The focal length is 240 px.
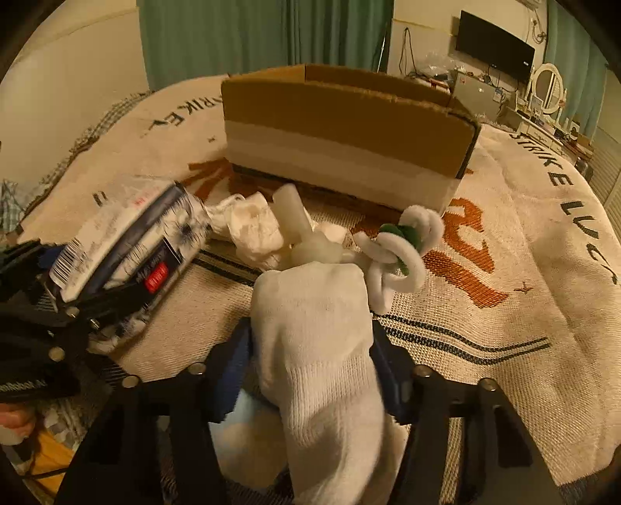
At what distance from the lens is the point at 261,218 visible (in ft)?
0.482

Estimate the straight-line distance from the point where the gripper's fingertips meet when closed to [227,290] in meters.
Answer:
0.069

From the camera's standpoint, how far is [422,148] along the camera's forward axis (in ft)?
0.462

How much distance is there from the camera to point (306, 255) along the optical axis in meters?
0.140

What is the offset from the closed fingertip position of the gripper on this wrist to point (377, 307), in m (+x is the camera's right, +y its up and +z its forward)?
(0.042, 0.007, 0.017)

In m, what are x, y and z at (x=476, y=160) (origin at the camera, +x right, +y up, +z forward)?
(0.260, 0.157, 0.283)

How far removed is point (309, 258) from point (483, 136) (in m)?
0.480

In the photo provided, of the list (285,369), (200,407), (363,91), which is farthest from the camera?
(363,91)

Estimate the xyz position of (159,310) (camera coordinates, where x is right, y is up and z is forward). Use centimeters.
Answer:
(-11.2, -3.7, 15.0)

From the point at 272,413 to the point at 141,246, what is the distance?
0.111 metres

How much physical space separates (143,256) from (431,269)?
198mm

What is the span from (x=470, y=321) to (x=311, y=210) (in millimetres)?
160

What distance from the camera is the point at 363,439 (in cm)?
6.3

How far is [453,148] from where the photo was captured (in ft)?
0.430

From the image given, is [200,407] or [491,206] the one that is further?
[491,206]

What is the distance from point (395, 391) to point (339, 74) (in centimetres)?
35.6

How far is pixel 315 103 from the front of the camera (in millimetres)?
144

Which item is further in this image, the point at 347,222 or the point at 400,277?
the point at 347,222

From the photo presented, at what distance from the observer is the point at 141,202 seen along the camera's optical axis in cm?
10.9

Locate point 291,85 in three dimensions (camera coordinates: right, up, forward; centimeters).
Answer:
(-1.3, 12.7, 13.9)

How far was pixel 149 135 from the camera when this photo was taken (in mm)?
303

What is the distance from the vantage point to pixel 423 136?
0.440ft

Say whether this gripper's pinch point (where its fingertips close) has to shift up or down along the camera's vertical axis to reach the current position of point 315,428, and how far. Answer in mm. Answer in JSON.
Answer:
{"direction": "down", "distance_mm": 22}

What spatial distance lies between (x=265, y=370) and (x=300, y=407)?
0.080 ft

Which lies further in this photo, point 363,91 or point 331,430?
point 363,91

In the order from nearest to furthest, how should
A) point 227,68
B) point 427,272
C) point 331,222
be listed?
point 427,272 < point 331,222 < point 227,68

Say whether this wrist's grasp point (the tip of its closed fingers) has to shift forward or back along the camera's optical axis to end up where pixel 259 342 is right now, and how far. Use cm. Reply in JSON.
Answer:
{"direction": "back", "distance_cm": 3.2}
